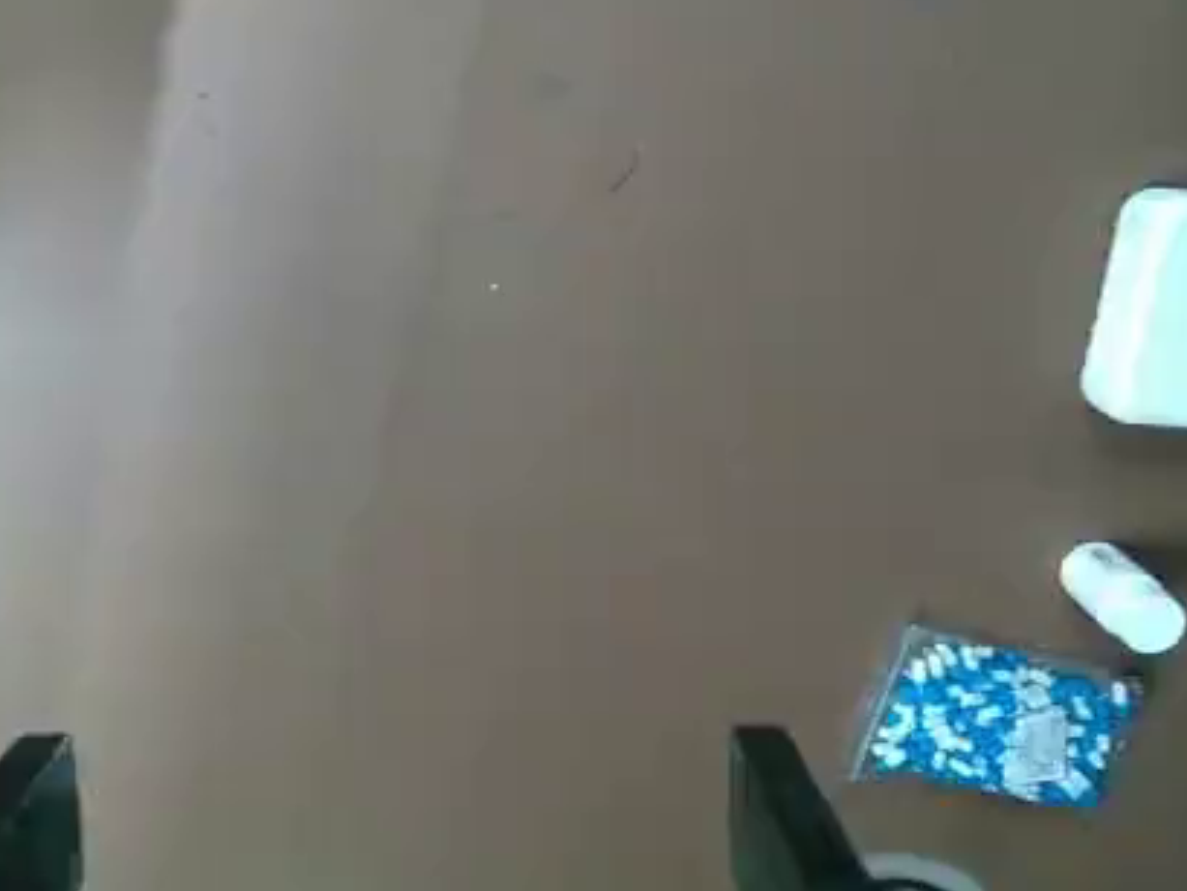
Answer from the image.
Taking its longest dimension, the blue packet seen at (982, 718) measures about 13 centimeters.
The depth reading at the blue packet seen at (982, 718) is 59 centimeters.
